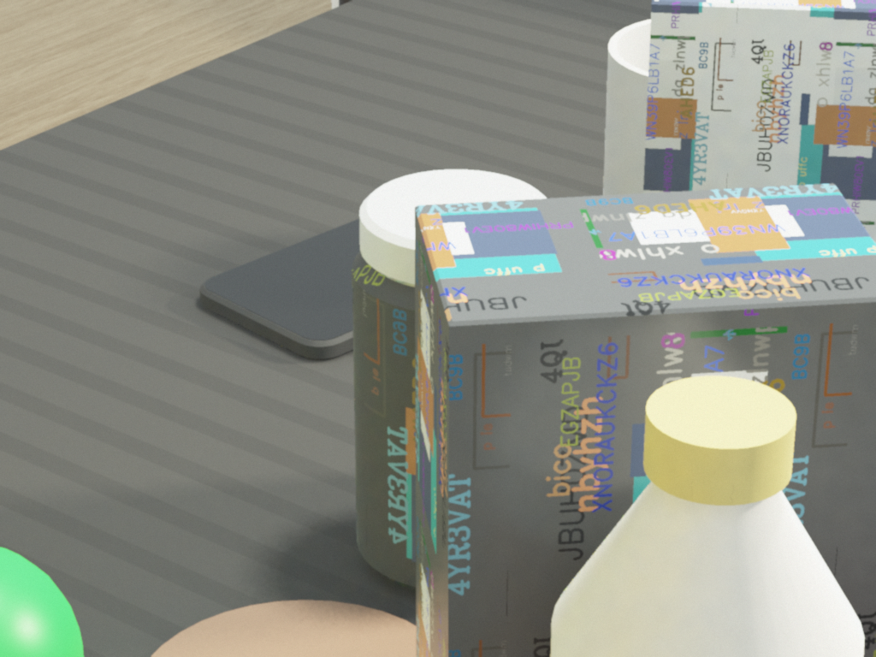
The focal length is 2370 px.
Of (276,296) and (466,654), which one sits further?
(276,296)

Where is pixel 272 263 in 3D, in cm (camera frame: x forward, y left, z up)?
(91.8, 6.4, 2.5)

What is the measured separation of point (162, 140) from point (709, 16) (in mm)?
437

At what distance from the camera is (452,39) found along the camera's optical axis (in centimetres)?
116.1

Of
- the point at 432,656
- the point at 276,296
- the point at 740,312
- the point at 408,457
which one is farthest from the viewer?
the point at 276,296

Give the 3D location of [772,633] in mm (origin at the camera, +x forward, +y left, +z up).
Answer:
(474, -67, -61)

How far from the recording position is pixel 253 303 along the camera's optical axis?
34.91 inches

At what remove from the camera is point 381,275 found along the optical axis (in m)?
0.688

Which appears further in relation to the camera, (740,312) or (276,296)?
(276,296)

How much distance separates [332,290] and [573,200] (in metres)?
0.337

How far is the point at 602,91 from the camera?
110.0 cm

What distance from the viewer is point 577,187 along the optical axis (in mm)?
1002

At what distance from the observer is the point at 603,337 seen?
51.6 centimetres

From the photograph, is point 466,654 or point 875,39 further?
point 875,39

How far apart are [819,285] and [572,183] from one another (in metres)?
0.483

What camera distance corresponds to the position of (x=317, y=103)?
1.086 metres

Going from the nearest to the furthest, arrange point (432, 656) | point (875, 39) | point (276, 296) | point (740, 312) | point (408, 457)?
point (740, 312) < point (432, 656) < point (875, 39) < point (408, 457) < point (276, 296)

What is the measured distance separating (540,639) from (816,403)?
85 millimetres

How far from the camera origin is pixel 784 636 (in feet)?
1.559

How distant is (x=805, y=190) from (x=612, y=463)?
9.1cm

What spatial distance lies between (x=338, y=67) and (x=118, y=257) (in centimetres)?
22.4

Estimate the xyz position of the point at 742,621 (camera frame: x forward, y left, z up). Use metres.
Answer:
(0.473, -0.061, -0.058)

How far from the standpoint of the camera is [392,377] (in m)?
0.692
